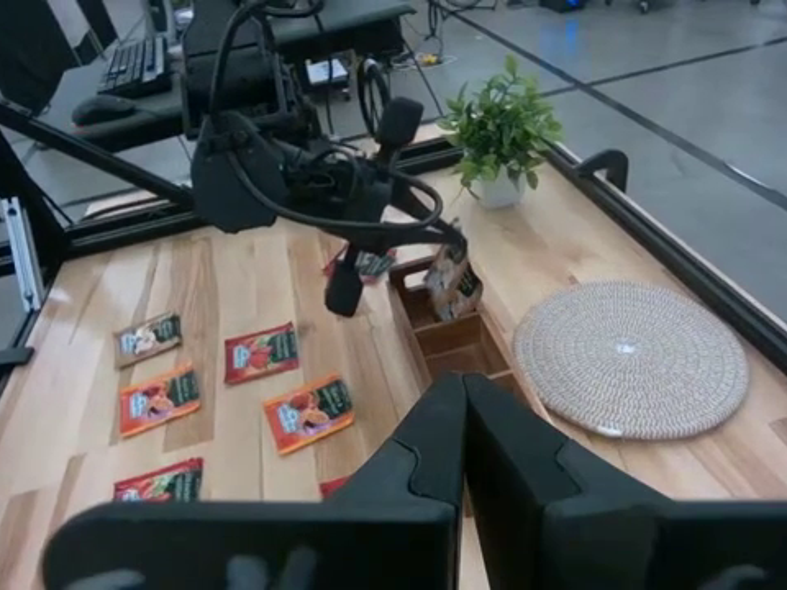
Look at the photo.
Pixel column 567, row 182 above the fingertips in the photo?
yes

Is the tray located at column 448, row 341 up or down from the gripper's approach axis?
down

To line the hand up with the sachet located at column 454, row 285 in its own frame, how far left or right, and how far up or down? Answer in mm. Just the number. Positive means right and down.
32, 108

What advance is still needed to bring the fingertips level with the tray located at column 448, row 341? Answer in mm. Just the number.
358

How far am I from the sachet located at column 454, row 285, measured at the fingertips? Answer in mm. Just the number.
391

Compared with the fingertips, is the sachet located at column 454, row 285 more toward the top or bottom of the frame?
top

